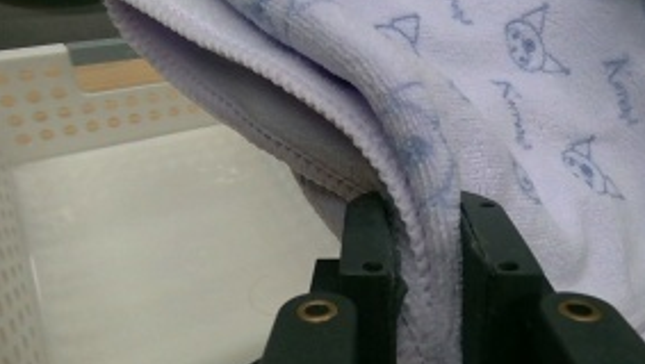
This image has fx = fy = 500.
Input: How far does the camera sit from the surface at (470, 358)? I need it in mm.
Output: 81 mm
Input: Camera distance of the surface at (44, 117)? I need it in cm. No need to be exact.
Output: 37 cm
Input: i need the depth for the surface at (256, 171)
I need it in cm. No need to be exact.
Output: 40 cm
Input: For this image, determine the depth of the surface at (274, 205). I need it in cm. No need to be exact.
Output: 38 cm
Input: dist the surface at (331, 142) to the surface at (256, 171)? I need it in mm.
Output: 298 mm
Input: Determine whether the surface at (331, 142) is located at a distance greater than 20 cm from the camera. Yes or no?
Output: no
